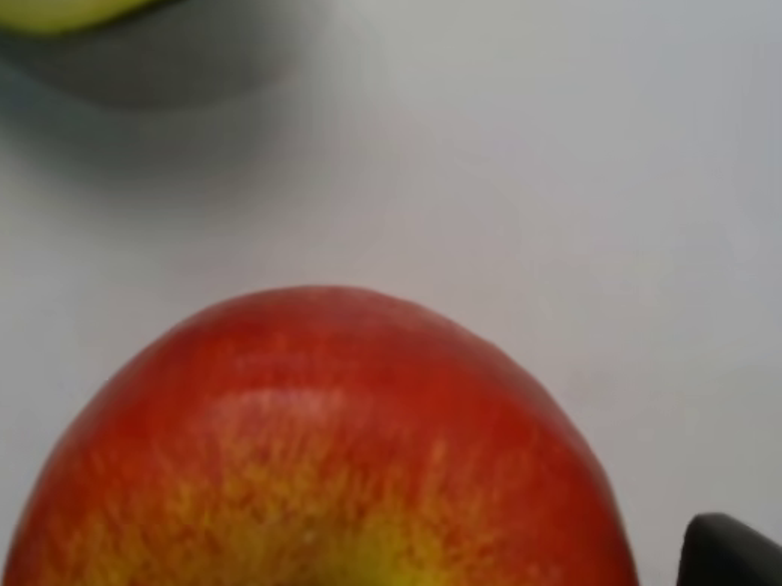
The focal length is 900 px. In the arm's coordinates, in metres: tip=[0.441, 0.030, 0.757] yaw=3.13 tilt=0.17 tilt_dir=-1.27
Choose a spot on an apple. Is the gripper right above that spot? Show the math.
Apple: at (316, 474)
Going straight down, the gripper lands at: (332, 546)
Error right in the picture: about -0.001 m
Error up in the picture: about 0.020 m
Picture right, in the arm's axes = (cos(yaw), sin(yaw)) = (cos(3.13), sin(3.13)) = (-1.000, 0.012)
Picture up, in the arm's axes = (-sin(yaw), cos(yaw)) = (-0.012, -1.000)
Move = error right * picture right + error up * picture up = -0.001 * (-1.000, 0.012) + 0.020 * (-0.012, -1.000) = (0.001, -0.020) m
New position = tip + move = (0.441, 0.030) + (0.001, -0.020) = (0.442, 0.010) m
Length of the move = sqrt(0.001^2 + (-0.020)^2) = 0.02002 m
Lined up (within 0.02 m)? 0.02002 >= 0.02, so no
